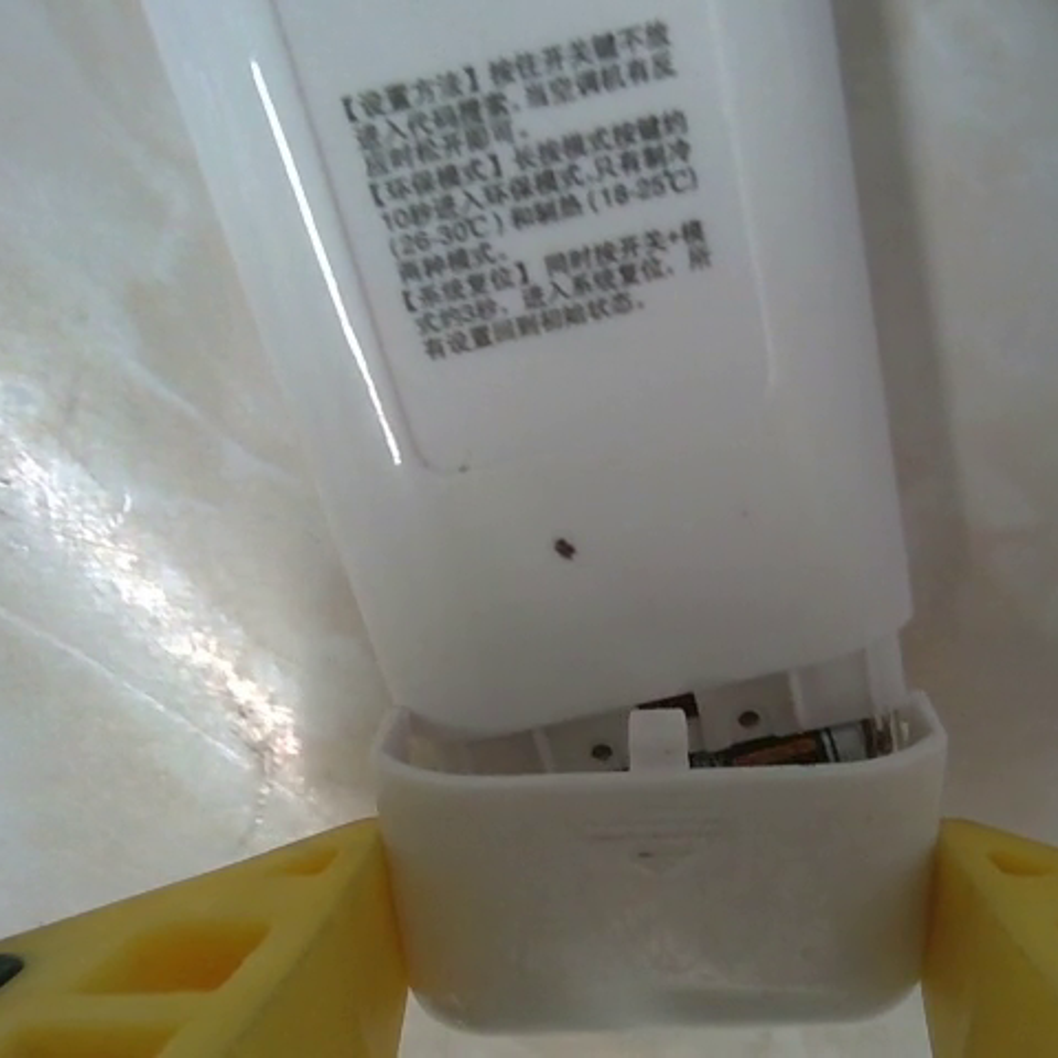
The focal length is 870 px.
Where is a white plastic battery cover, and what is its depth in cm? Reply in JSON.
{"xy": [657, 882], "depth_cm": 8.2}
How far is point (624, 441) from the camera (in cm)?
7.6
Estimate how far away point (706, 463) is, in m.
0.077
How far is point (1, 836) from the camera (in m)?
0.101
